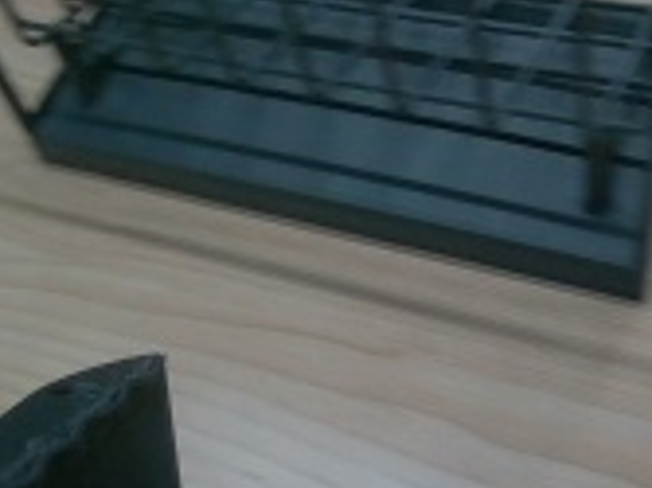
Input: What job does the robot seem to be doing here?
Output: It may be approaching the rack, but the task isn't clear.
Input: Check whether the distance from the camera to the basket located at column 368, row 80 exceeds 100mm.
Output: yes
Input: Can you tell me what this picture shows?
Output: A blurry close-up shows a dark rack-like object with thin bars and a tray-like base on a light wood-grain surface, with a dark gripper tip at the lower left.
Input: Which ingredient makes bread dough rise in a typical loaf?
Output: Yeast.
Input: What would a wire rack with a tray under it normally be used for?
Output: Holding or draining items, such as dishes.
